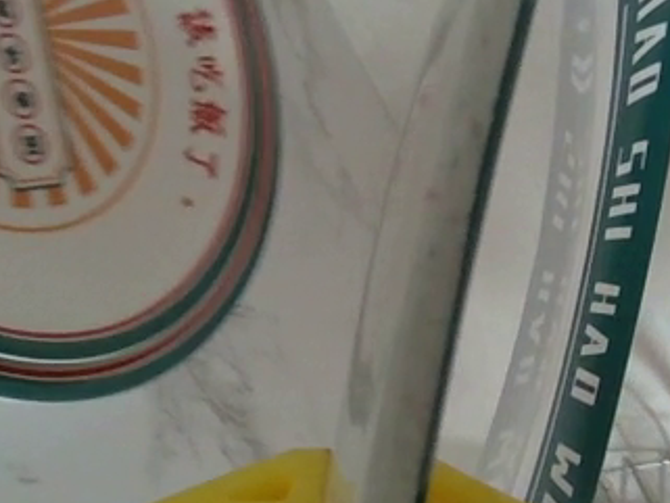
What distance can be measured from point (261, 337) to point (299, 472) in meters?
0.251

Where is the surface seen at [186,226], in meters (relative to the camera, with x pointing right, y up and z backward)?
(-0.048, 0.008, -0.265)

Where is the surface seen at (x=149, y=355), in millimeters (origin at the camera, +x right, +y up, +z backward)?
(-54, -30, -238)

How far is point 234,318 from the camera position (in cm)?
32.2

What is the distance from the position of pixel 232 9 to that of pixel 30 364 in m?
0.154

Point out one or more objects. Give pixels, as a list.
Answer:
- round green-rimmed plate (597, 163)

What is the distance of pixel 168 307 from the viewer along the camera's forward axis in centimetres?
24.8

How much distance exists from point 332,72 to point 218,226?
164 millimetres

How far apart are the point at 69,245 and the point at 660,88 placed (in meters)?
0.157

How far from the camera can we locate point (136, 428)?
271mm

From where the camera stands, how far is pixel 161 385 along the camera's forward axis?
0.930 ft

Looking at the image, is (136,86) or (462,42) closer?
(462,42)

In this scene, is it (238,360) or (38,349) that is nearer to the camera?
(38,349)

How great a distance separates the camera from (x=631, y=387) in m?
0.561

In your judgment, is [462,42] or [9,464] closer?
[462,42]

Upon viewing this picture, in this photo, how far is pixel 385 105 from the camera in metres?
0.453

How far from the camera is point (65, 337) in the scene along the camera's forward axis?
0.213m

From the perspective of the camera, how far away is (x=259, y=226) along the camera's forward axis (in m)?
0.292
